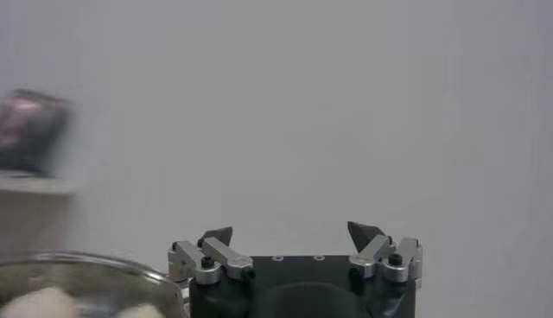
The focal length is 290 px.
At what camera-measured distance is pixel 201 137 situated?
2.417 feet

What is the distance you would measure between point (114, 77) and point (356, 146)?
2.694 feet

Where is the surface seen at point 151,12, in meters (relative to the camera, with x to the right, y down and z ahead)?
(-0.417, -0.498, 0.926)

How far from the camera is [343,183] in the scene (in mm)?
567

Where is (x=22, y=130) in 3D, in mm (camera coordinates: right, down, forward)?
(-881, -118, 970)

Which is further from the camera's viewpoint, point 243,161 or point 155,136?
point 155,136

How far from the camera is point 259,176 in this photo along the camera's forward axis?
2.125 ft

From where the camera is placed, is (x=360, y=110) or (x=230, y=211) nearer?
(x=360, y=110)

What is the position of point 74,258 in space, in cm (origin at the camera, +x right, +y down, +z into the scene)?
(-29.2, 13.5, 40.3)

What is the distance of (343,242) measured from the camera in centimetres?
55.1

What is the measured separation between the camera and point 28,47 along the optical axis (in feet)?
3.785

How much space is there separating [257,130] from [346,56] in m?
0.262

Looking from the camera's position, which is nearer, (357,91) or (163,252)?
(357,91)

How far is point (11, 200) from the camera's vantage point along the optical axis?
0.969 metres

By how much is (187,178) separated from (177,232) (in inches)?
5.28

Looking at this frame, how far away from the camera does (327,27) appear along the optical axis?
67.0 centimetres

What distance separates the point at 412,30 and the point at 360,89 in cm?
16.2

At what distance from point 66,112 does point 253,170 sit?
29.52 inches

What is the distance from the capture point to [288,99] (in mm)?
667

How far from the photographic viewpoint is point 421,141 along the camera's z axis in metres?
0.538

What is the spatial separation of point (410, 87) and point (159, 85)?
2.233ft

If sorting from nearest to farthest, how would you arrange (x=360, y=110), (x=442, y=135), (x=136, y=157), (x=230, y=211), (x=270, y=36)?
1. (x=442, y=135)
2. (x=360, y=110)
3. (x=230, y=211)
4. (x=270, y=36)
5. (x=136, y=157)

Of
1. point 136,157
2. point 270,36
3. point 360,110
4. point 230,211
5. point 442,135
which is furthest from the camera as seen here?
point 136,157
